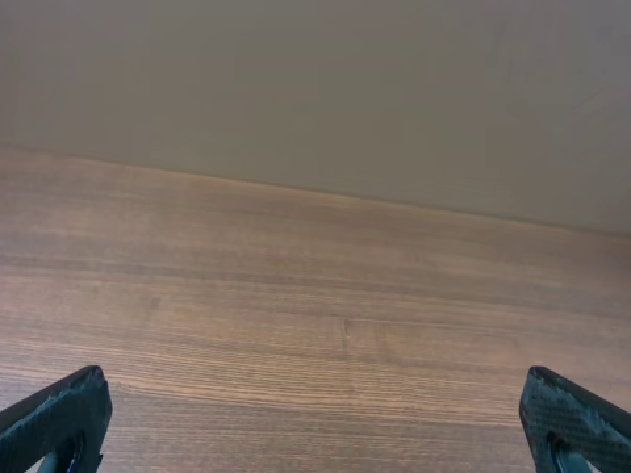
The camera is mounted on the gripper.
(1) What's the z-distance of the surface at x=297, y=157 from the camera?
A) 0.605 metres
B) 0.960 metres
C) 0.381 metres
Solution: A
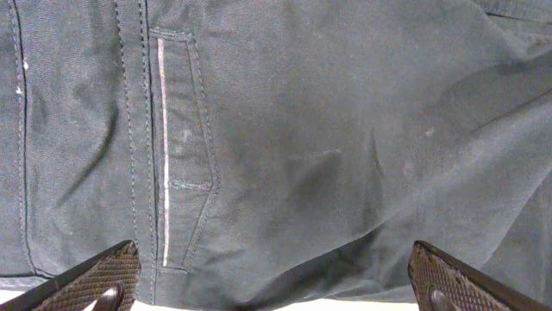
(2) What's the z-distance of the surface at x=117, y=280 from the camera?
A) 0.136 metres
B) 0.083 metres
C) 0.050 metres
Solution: B
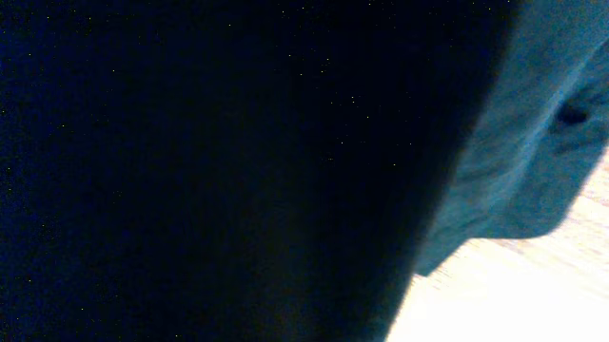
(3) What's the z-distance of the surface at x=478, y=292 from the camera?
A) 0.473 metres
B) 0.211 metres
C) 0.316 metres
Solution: B
